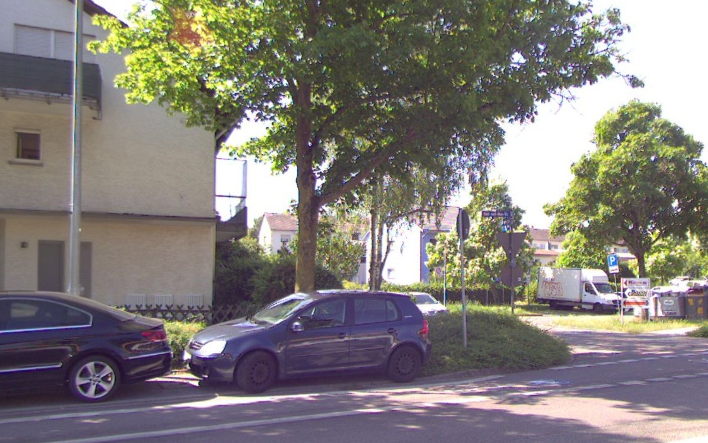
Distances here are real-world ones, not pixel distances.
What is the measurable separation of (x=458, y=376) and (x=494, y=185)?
36.8m

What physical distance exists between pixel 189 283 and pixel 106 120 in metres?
4.93

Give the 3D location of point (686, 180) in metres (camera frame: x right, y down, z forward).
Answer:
(14.97, -1.79, 27.27)

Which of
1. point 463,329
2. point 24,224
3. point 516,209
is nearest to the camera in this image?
point 463,329

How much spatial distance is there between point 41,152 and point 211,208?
4.74 meters

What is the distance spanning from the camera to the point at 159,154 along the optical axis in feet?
60.7

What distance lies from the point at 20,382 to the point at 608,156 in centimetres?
2371

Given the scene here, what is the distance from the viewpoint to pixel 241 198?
66.7 ft

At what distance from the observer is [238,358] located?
363 inches

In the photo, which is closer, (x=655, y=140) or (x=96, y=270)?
(x=96, y=270)

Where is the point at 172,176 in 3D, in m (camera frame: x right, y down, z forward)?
(-5.24, -1.24, 18.51)

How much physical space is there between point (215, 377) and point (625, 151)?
21506 millimetres

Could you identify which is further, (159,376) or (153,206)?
(153,206)

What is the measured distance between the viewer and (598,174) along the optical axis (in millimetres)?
26087

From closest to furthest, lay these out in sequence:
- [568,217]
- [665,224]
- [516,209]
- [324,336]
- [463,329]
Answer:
[324,336]
[463,329]
[568,217]
[665,224]
[516,209]

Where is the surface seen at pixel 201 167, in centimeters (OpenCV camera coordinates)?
(-446, -148, 1883)

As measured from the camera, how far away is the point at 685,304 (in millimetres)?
30345

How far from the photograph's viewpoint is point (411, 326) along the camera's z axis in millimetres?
10464

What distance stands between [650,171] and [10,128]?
23.0 metres

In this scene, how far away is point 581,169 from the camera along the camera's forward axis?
28.0 metres

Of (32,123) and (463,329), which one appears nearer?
(463,329)

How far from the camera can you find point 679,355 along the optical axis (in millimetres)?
12516

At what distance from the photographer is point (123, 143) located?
1819cm
